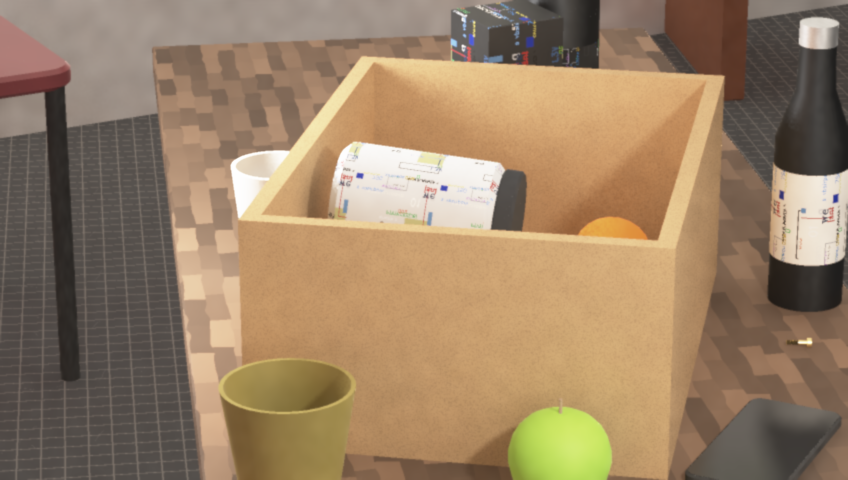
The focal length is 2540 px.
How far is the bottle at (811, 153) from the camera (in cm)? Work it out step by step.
Real size ≈ 23.6 cm
Endpoints: (804, 311), (818, 18)
Size in pixels = √((818 - 804)² + (311 - 18)²) = 293 px
Distance from the camera = focal length × real size / size in pixels = 2540 × 23.6 / 293 = 204.6 cm
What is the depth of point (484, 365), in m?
1.745
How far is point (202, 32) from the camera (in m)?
4.750
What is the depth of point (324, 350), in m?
1.764
